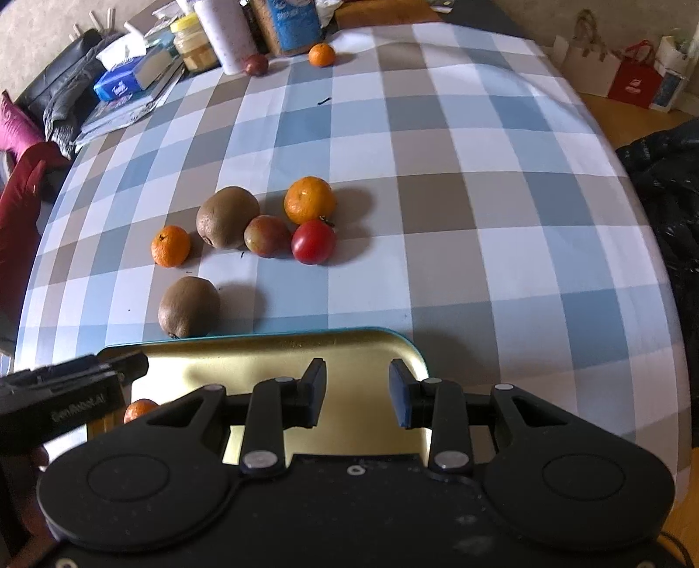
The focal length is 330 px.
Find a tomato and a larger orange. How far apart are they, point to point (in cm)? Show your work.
Tomato: pixel (314, 239), depth ≈ 25.2 cm
Larger orange: pixel (309, 198), depth ≈ 25.9 cm
Offset across the image ≈ 3.6 cm
Depth offset = 25.9 - 25.2 = 0.7 cm
Straight-line distance = √(offset across the image² + depth offset²) = √(3.6² + 0.7²) = 3.7 cm
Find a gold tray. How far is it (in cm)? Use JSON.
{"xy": [358, 423], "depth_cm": 22.4}
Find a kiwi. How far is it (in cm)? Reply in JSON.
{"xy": [188, 312], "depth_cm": 23.0}
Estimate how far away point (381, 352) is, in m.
0.239
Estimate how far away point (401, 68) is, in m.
0.367
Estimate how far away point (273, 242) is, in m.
0.260
